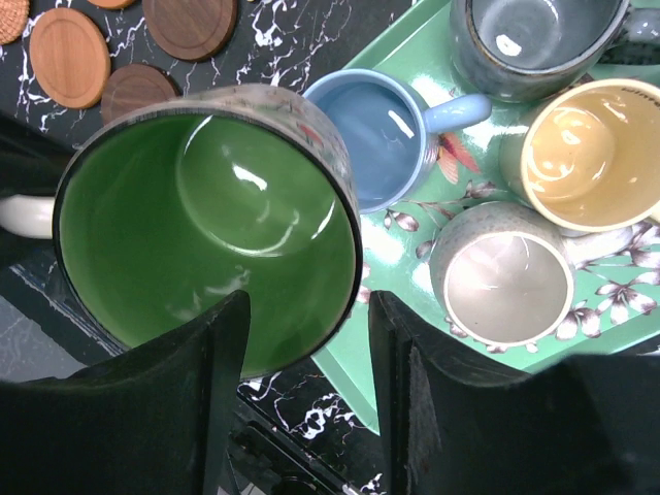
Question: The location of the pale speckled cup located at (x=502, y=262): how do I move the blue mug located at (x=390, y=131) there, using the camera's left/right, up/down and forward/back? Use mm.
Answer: 92 to the right, 106 down, 2 forward

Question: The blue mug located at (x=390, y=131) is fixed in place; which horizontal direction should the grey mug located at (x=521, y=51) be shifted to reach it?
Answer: left

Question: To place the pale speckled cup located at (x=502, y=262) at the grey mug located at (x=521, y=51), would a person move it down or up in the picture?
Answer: up

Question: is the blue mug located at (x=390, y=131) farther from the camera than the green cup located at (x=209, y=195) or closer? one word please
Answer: farther

